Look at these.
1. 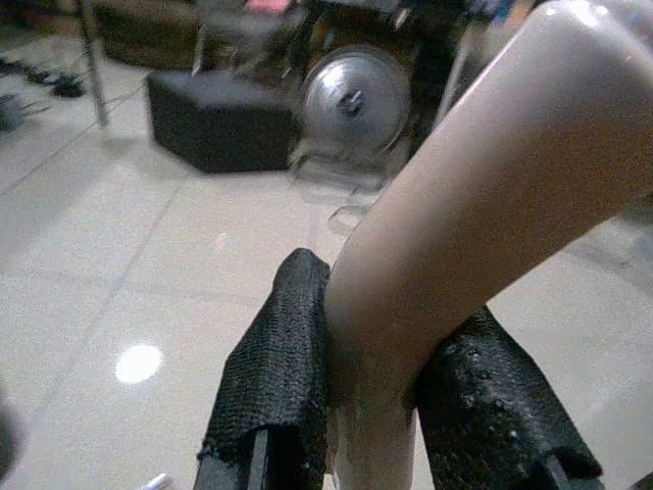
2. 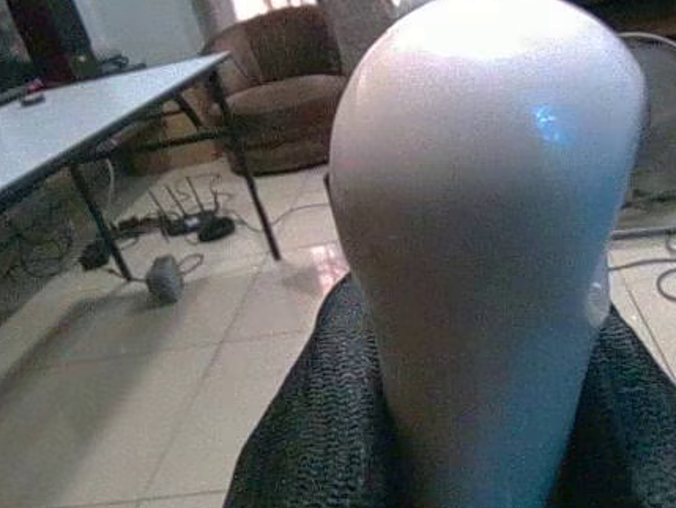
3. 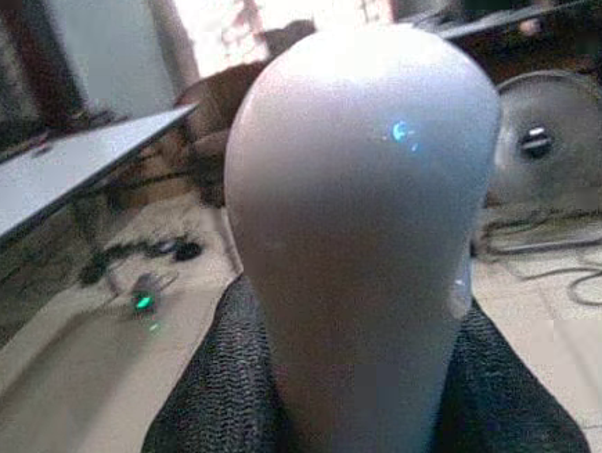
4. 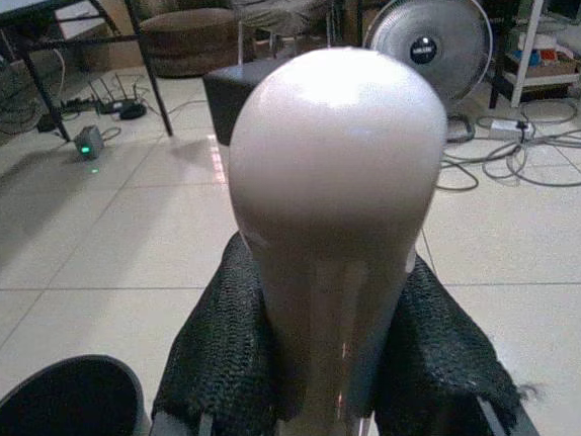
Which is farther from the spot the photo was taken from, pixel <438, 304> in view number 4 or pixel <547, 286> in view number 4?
Pixel <547, 286> in view number 4.
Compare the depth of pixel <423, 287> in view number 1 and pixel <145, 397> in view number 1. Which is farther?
Pixel <145, 397> in view number 1.
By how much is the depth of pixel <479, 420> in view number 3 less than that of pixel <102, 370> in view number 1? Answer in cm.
85.1 cm.
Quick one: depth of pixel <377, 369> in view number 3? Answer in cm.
5.6 cm.
